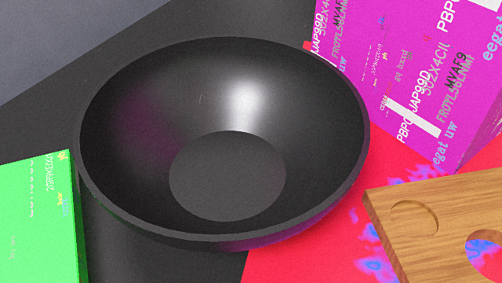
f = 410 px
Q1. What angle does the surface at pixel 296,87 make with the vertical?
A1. Around 36 degrees

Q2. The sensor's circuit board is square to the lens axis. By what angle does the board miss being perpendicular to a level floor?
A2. Around 46 degrees

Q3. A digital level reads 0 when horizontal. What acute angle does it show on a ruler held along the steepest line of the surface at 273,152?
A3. Around 1 degree

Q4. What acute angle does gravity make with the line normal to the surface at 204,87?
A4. Around 46 degrees

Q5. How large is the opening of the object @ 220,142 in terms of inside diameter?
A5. Around 17 centimetres

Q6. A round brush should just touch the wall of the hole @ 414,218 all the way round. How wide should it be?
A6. Around 3 centimetres

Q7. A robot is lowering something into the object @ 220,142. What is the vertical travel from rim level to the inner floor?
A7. Around 6 centimetres

